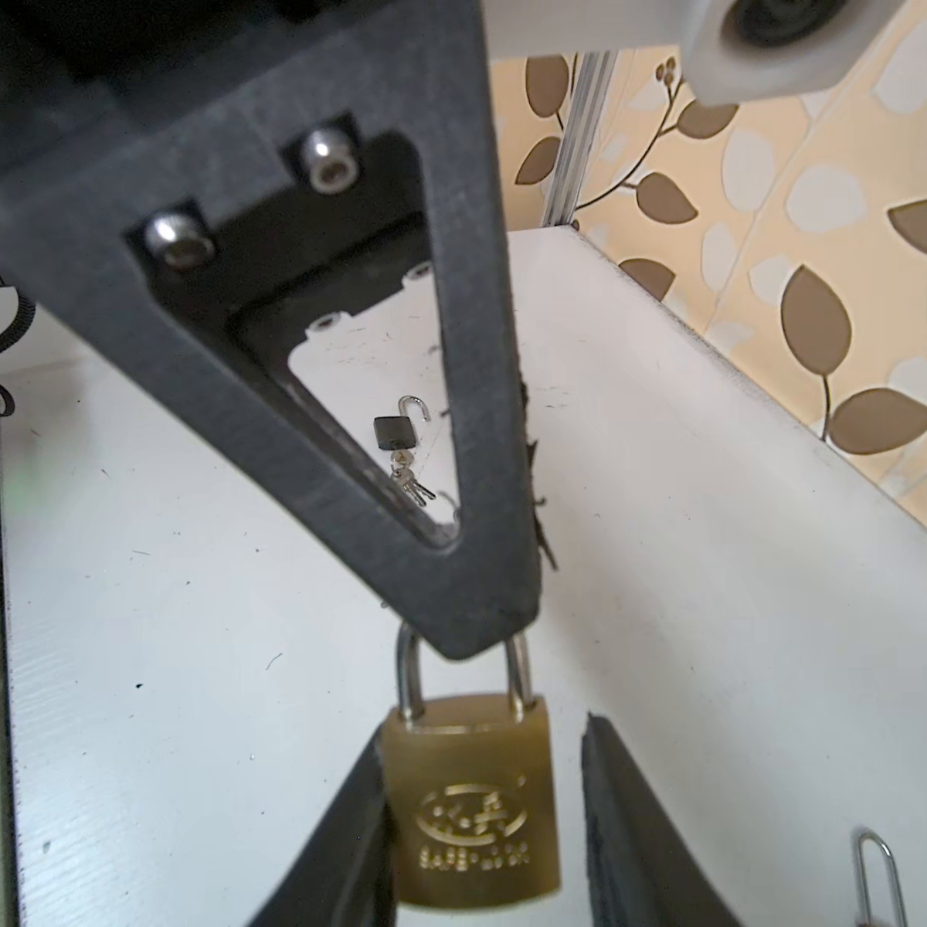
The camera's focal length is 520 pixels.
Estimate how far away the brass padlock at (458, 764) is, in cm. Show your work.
Physical span ≈ 2.4 cm
Edges: (384, 771), (551, 757)
Span in pixels = √((551 - 384)² + (771 - 757)²) = 168 px
Distance from the camera = focal length × physical span / span in pixels = 520 × 2.4 / 168 = 7.4 cm
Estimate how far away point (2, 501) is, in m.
0.35
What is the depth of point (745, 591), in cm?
42.5
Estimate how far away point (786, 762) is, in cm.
34.1
